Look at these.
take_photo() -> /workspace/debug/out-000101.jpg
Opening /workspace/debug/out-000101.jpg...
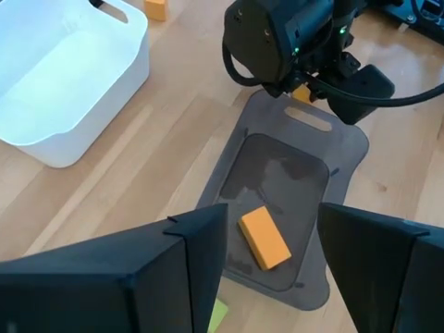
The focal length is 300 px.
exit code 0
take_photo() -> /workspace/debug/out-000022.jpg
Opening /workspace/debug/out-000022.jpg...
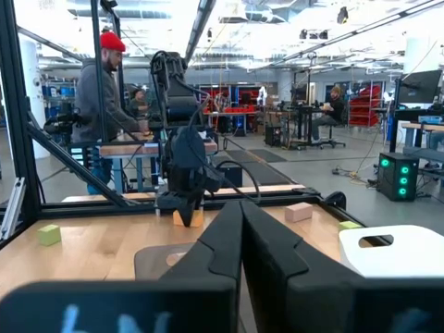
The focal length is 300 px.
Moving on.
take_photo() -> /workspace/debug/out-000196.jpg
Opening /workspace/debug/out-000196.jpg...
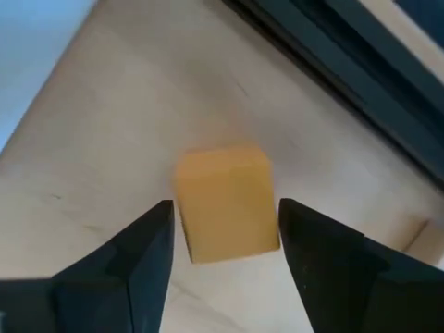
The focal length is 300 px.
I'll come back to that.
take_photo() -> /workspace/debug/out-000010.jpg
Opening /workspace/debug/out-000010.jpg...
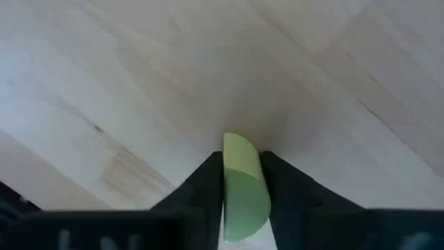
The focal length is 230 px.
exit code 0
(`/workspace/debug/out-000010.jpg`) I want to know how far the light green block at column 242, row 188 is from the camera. Roughly 8.2 cm.
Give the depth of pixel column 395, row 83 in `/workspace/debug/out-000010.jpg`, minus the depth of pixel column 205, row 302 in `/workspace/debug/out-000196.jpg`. -5.4 cm.
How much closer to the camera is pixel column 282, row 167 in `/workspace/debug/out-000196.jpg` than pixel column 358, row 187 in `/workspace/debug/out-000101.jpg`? 25.9 cm.
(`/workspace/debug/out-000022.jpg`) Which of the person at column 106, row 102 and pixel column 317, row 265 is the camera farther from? The person at column 106, row 102.
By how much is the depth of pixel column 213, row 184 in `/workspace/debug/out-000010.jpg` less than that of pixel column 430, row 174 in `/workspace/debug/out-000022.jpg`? 342.8 cm.
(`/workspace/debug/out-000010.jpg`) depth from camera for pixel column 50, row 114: Roughly 11.9 cm.
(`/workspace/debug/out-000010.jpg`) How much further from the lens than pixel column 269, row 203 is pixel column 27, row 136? Roughly 4.5 cm.
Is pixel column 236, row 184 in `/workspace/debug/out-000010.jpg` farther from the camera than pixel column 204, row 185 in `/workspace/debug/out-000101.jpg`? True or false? False.
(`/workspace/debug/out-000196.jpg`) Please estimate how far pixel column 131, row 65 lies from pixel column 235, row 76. Roughly 3.8 cm.
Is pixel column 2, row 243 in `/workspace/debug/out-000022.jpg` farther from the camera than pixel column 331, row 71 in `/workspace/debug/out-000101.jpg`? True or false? True.
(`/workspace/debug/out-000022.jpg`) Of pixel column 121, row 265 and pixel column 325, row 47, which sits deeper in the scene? Pixel column 325, row 47.
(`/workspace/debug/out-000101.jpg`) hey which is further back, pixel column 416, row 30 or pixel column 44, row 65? Pixel column 416, row 30.
